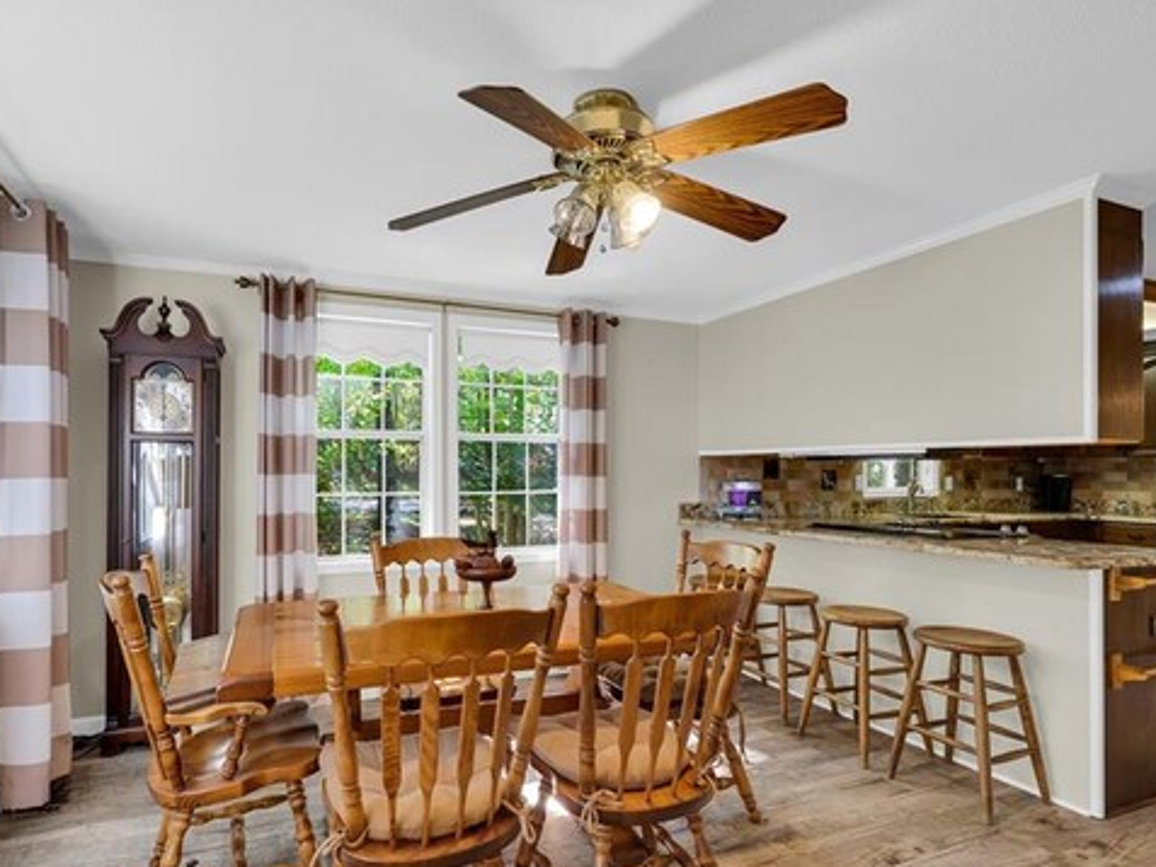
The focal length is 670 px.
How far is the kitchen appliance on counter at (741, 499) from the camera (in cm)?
458.2
